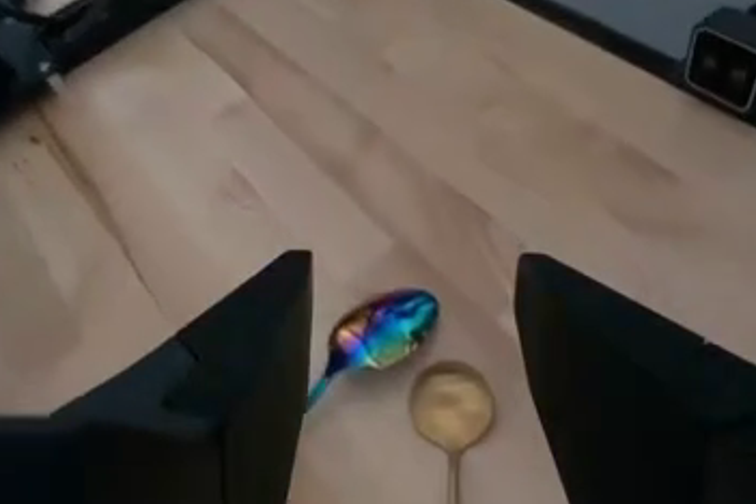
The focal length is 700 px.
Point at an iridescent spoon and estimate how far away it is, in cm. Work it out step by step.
Position in the image: (382, 332)
Opposite edges: (350, 310), (380, 370)
Size in pixels = √((380 - 350)² + (370 - 310)²) = 67 px
True size ≈ 3.6 cm
Depth = focal length · true size / size in pixels = 700 · 3.6 / 67 = 37.6 cm
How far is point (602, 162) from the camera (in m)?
0.420
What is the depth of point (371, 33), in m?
0.553
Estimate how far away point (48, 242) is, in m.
0.486
